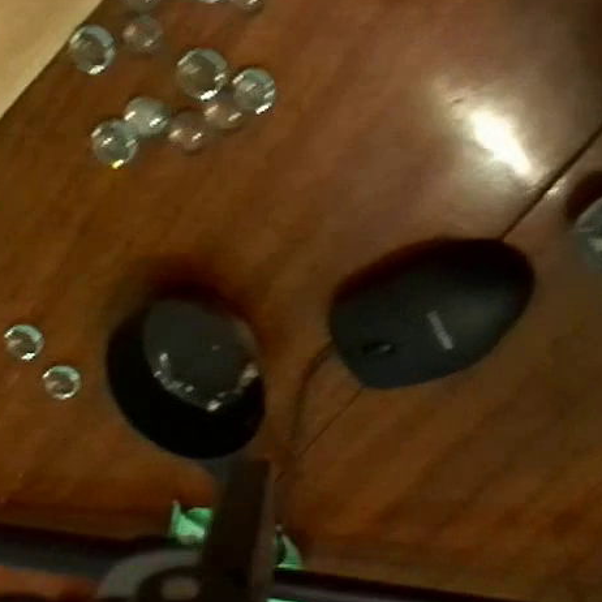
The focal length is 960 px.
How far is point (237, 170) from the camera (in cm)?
46.5
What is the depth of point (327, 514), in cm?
56.7
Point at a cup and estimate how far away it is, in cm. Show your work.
Position in the image: (189, 422)
Endpoints: (165, 299), (206, 463)
Size in pixels = sqrt((206 - 165)**2 + (463 - 299)**2) = 169 px
Actual size ~ 9.0 cm
Depth = focal length * actual size / size in pixels = 960 * 9.0 / 169 = 51.1 cm
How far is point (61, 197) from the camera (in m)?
0.477
